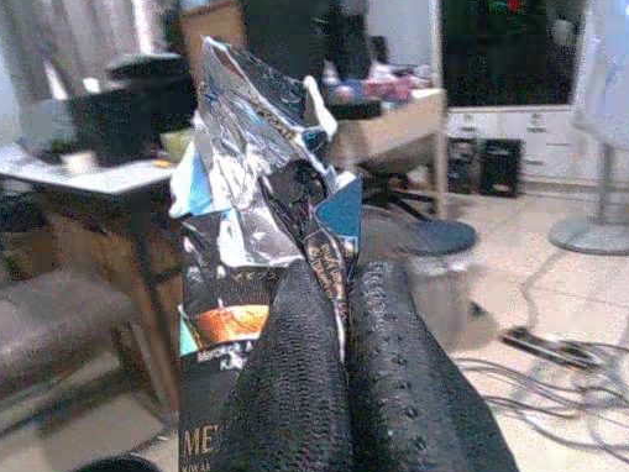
Question: How far does the camera sit from the spot at pixel (57,319)? Measure in millimeters. Roughly is fine.
Answer: around 1212 mm

Question: Work out how far the crumpled foil snack wrapper at (252,189) is from the camera's viewpoint. Measure in millimeters. Roughly is fine.
Answer: around 130 mm

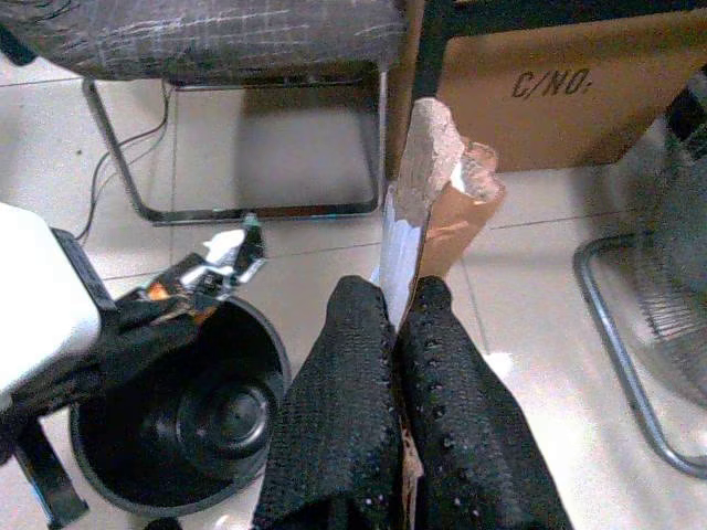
Question: How far does the camera sit from the spot at pixel (160,92)? Measure in millimeters. Roughly is fine.
Answer: around 1075 mm

Question: Work out how far the round black plastic rubbish bin at (178,420) is from the camera's viewpoint. Measure in millimeters. Roughly is fine.
Answer: around 730 mm

